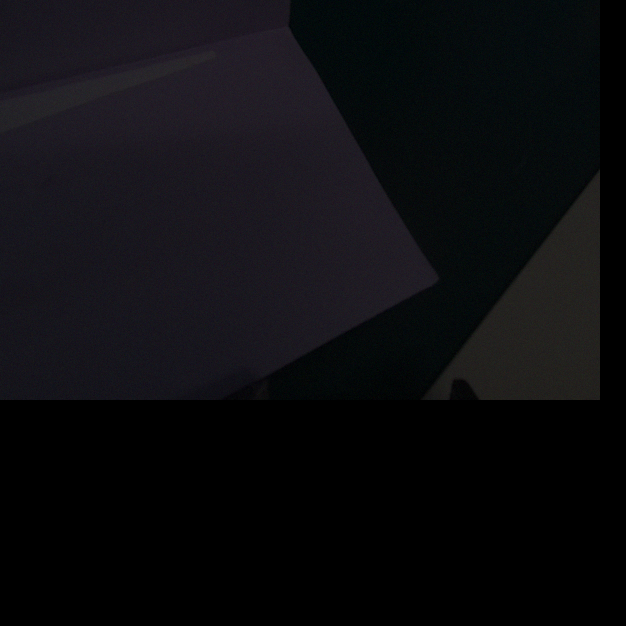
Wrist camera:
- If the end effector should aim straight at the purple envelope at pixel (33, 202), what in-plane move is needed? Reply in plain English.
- Shift it 9 centimeters to the left and 3 centimeters up.
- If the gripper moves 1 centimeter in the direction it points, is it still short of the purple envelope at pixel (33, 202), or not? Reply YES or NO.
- YES.
